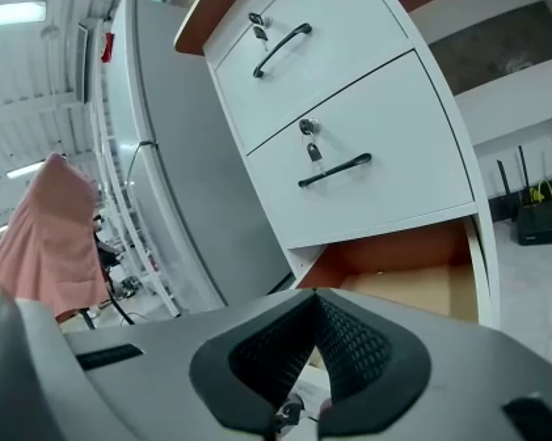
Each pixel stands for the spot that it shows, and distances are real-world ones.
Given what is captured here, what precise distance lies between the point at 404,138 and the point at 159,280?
113.7 centimetres

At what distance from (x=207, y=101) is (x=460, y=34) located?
915 mm

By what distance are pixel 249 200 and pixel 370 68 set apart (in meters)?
0.668

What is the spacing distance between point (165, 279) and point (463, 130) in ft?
3.743

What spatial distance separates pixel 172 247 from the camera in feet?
2.060

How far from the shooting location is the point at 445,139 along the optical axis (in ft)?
0.444

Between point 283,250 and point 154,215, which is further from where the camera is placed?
point 154,215

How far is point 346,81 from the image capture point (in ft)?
0.586

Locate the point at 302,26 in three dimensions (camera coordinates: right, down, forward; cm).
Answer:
(1.8, -23.2, 17.2)

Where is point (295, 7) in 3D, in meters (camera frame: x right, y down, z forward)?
(0.008, -0.278, 0.173)

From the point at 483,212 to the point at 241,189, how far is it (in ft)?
2.404

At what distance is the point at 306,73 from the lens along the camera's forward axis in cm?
20.7

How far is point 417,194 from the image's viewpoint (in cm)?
17.6

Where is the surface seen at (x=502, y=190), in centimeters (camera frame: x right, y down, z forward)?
(68.1, -6.4, 35.5)

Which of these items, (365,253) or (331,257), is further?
(331,257)

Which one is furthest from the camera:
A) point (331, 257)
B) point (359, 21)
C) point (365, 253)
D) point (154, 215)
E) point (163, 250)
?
point (163, 250)

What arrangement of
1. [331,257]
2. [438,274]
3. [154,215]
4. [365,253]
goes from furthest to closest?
[154,215]
[331,257]
[365,253]
[438,274]

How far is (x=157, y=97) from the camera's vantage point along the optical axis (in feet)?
1.927

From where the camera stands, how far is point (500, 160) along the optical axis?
32.9 centimetres

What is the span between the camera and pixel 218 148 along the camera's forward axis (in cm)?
73.2

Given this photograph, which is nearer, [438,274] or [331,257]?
[438,274]

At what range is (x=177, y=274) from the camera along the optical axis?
2.341 ft

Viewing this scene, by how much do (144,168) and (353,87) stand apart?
2.023ft
